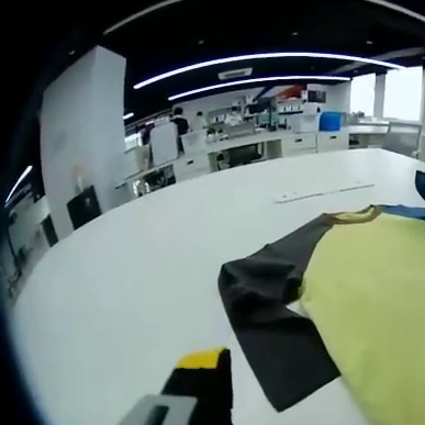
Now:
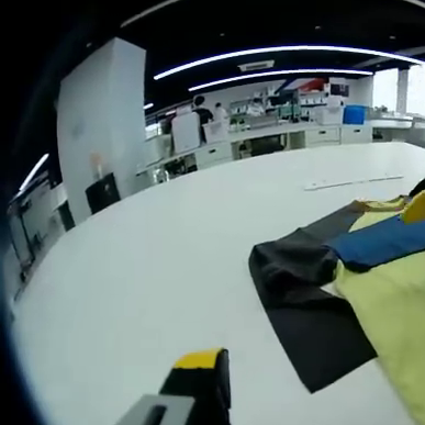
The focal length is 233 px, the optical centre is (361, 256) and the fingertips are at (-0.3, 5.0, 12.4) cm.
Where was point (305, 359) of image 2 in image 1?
[272, 379]
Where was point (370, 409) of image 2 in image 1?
out of view
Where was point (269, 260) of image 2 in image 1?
[236, 280]
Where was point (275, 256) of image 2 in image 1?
[242, 275]
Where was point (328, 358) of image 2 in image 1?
[294, 378]
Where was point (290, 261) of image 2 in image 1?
[257, 281]
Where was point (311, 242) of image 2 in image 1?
[277, 259]
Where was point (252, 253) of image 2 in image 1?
[220, 272]
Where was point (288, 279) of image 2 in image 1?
[254, 299]
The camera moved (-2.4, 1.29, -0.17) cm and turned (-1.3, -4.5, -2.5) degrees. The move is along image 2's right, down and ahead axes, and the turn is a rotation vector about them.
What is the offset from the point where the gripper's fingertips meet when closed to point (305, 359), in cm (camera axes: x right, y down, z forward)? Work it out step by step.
Same point in image 1: (272, 379)
Lens distortion: too large to triangulate
Estimated depth ~ 20.7 cm
Right of the camera ~ -5.5 cm
Down from the camera ~ 10.0 cm
From the fingertips = (right, down, depth) - fingertips = (-5.5, 10.0, 20.7) - (-0.3, 5.0, 12.4) = (-5.2, 5.0, 8.3) cm
If I closed now, would that point be between the fingertips? no
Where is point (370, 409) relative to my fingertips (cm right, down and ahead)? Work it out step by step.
Same point in image 1: out of view, so can't triangulate
Estimated depth ~ 16.8 cm
Right of the camera ~ 0.8 cm
Down from the camera ~ 13.0 cm
From the fingertips = (right, down, depth) - fingertips = (0.8, 13.0, 16.8) - (-0.3, 5.0, 12.4) = (1.1, 8.0, 4.4) cm
If I closed now, would that point be between the fingertips? no
